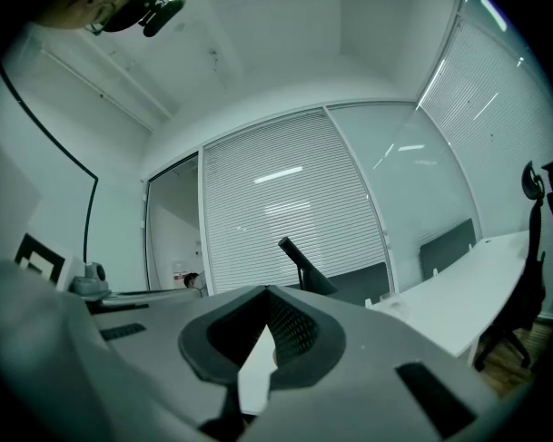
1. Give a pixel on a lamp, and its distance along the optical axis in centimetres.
[302, 262], 46.8 cm
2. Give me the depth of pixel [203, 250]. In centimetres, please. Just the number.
95.8
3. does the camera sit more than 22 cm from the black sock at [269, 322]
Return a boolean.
no black sock in this image
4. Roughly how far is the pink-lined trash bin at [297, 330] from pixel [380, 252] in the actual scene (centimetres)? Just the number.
no pink-lined trash bin visible
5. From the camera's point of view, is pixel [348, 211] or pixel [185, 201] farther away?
pixel [185, 201]
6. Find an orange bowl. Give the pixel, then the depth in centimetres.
not visible
